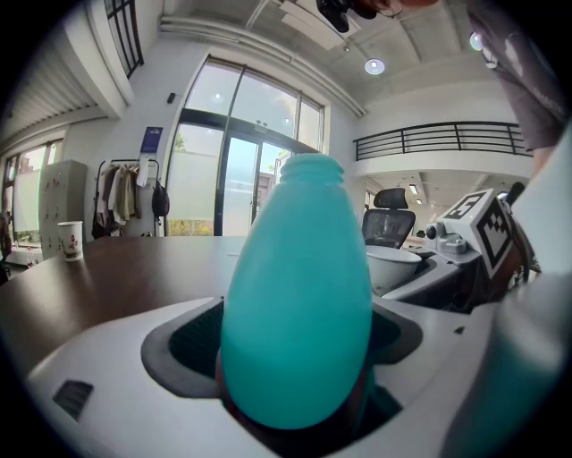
The distance between the camera and the teal container near (298, 295) comes out to 0.06 m.
The distance between the camera and point (303, 216) comes out to 0.07 m.
The distance between the camera and point (362, 117) comes out to 3.37 m.
The distance between the camera and point (231, 209) comes out to 2.49 m.
The distance between the camera and point (239, 186) comes out to 2.48 m.
The distance between the camera and point (261, 245) comes out to 0.07 m.
In the real scene, the teal container near (298, 295) and point (303, 216) are separated by 0.04 m, point to point.
The estimated depth of point (215, 138) from the camera is 2.07 m.
